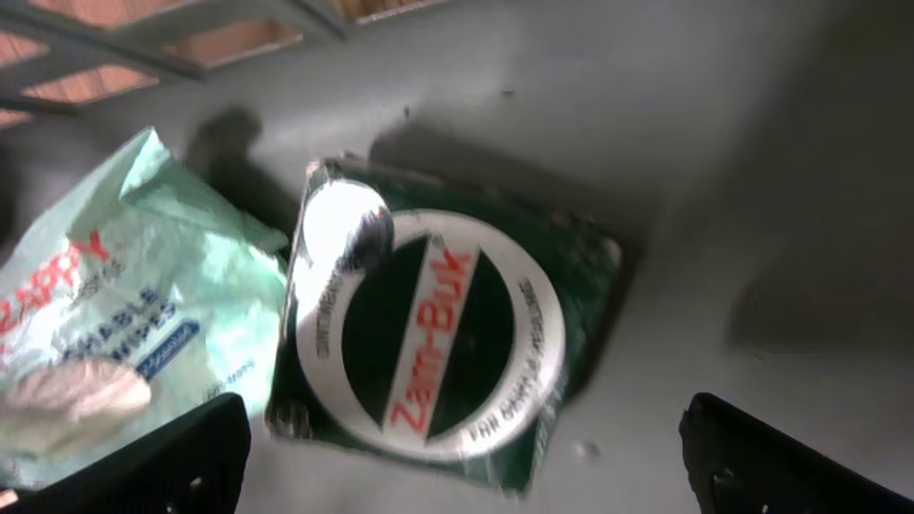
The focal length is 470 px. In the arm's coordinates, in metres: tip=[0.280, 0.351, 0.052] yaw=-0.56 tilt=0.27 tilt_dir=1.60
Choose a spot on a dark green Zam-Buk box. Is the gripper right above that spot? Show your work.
Dark green Zam-Buk box: pixel (450, 327)
Going straight down, the gripper lands at: (459, 409)
Offset right in the picture: about -0.002 m
Offset up in the picture: about 0.019 m
Picture right, in the arm's axes = (cos(yaw), sin(yaw)) = (cos(-0.56), sin(-0.56)) = (0.847, -0.531)
Picture up, in the arm's axes = (-sin(yaw), cos(yaw)) = (0.531, 0.847)
Move = offset right * picture right + offset up * picture up = -0.002 * (0.847, -0.531) + 0.019 * (0.531, 0.847) = (0.008, 0.017) m
New position = tip + move = (0.280, 0.351) + (0.008, 0.017) = (0.288, 0.368) m
Distance to move = sqrt(0.008^2 + 0.017^2) = 0.019 m
Lined up (within 0.02 m)? 0.019 < 0.02, so yes
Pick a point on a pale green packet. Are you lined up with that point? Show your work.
Pale green packet: pixel (122, 343)
Going straight down, the gripper lands at: (459, 409)
Offset right in the picture: about -0.077 m
Offset up in the picture: about 0.010 m
Picture right, in the arm's axes = (cos(yaw), sin(yaw)) = (cos(-0.56), sin(-0.56)) = (0.847, -0.531)
Picture up, in the arm's axes = (-sin(yaw), cos(yaw)) = (0.531, 0.847)
Move = offset right * picture right + offset up * picture up = -0.077 * (0.847, -0.531) + 0.010 * (0.531, 0.847) = (-0.060, 0.049) m
New position = tip + move = (0.280, 0.351) + (-0.060, 0.049) = (0.220, 0.400) m
Distance to move = sqrt((-0.060)^2 + 0.049^2) = 0.077 m
Lined up (within 0.02 m)? 0.077 >= 0.02, so no
